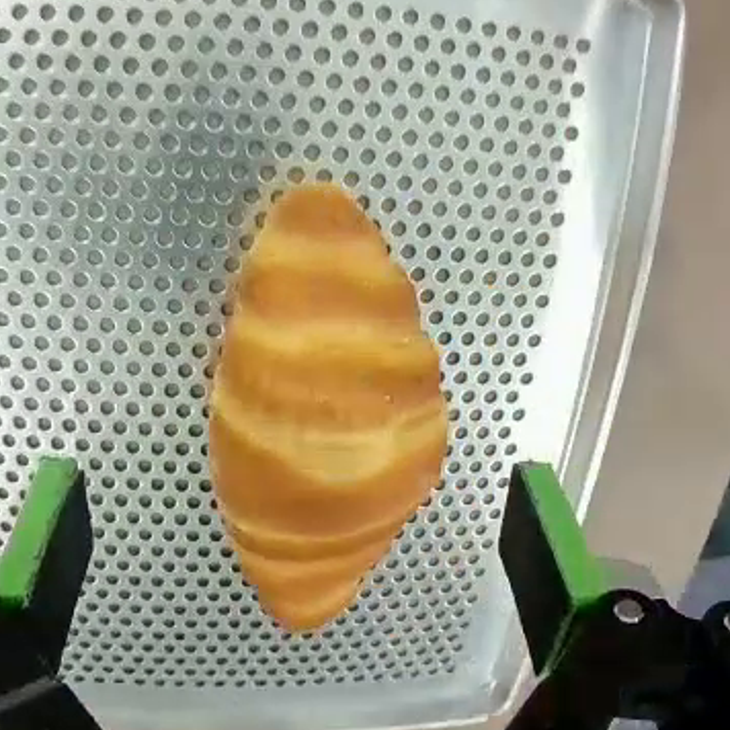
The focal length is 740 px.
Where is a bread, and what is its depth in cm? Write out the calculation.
Location: (325, 398)
Edge pixels: (210, 411), (445, 403)
Size in the image = √((445 − 210)² + (411 − 403)²) = 235 px
True size ≈ 6.4 cm
Depth = focal length × true size / size in the image = 740 × 6.4 / 235 = 20.2 cm
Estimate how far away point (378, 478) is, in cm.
18.7
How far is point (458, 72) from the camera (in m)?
0.21
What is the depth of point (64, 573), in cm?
11.3
